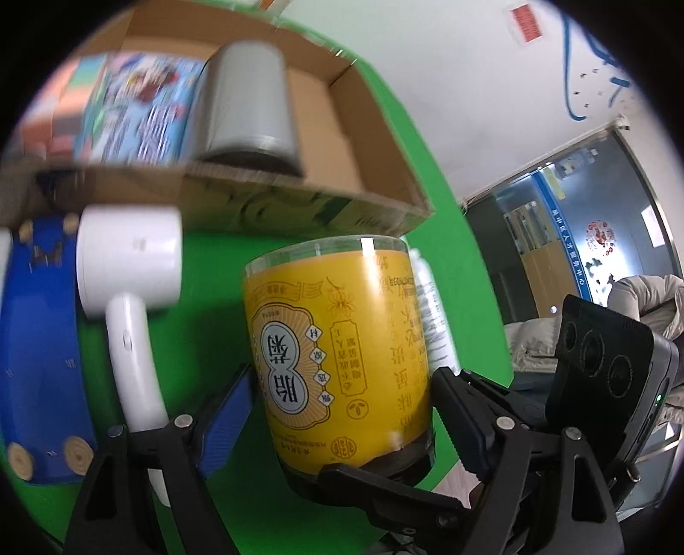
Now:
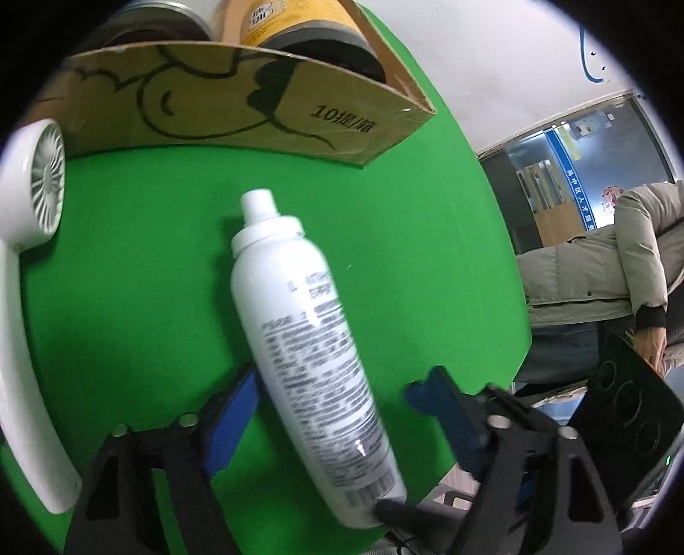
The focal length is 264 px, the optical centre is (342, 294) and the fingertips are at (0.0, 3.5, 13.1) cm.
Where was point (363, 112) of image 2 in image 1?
[385, 219]
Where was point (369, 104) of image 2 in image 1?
[389, 216]
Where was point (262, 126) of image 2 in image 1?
[320, 228]
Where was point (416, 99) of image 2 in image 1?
[420, 205]
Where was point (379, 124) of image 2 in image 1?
[394, 227]
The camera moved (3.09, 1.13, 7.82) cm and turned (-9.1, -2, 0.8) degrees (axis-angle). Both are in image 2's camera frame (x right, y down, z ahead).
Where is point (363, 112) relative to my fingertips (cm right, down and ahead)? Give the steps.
In image 1: (385, 219)
Lens distortion: too large to triangulate
Estimated depth ≈ 13.0 cm
Right of the camera ≈ 1.2 cm
Down from the camera ≈ -10.9 cm
Offset = (right, down, depth) - fingertips = (1.2, -10.9, 13.0) - (0.0, 3.5, 13.1) = (1.2, -14.4, -0.1) cm
Between the fingers? no
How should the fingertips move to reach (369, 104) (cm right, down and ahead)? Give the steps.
In image 1: (389, 216)
Lens distortion: too large to triangulate
Estimated depth ≈ 12.4 cm
Right of the camera ≈ 1.5 cm
Down from the camera ≈ -11.1 cm
Offset = (right, down, depth) - fingertips = (1.5, -11.1, 12.4) - (0.0, 3.5, 13.1) = (1.5, -14.6, -0.7) cm
Between the fingers? no
